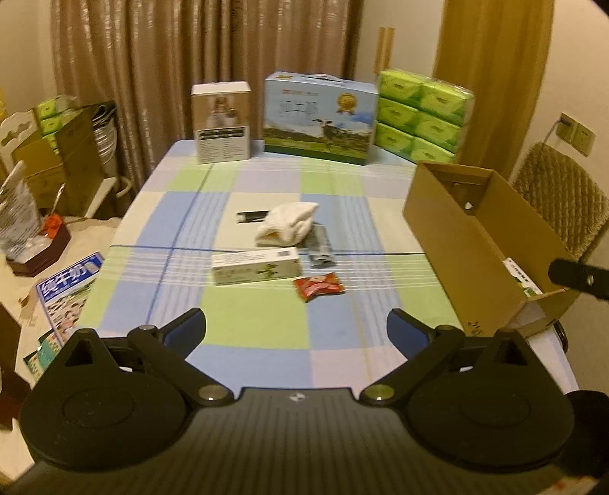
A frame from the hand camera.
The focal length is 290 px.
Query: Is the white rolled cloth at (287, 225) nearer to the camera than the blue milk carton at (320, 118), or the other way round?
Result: the white rolled cloth
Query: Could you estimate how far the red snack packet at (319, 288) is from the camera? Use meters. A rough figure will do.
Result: 0.40 meters
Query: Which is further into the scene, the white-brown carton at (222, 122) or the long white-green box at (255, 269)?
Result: the white-brown carton
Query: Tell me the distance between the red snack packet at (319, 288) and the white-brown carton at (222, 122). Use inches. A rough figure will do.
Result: 18 inches
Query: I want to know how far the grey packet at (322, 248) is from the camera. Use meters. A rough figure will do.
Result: 0.45 meters
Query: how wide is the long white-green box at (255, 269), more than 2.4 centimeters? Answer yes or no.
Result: yes
